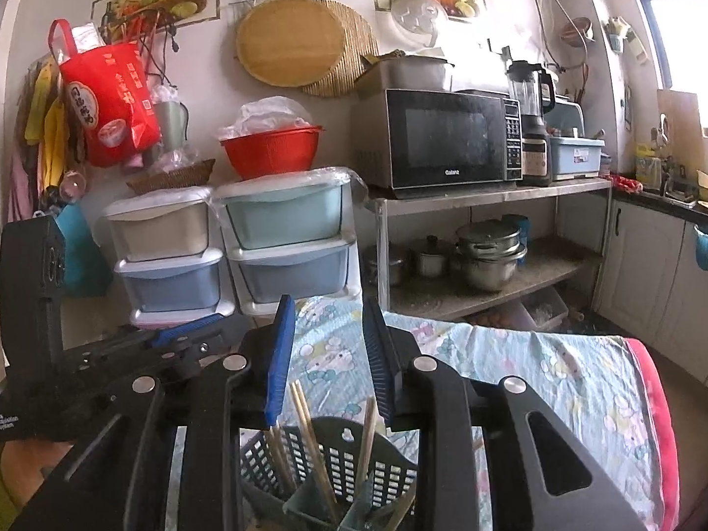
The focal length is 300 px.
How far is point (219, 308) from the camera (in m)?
0.792
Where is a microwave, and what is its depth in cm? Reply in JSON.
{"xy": [413, 141], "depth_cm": 72.2}
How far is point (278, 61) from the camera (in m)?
0.900
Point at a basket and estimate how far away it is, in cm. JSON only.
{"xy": [281, 150], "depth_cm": 71.9}
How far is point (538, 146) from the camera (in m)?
0.796
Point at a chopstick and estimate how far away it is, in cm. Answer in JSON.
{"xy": [304, 415], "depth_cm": 22.1}
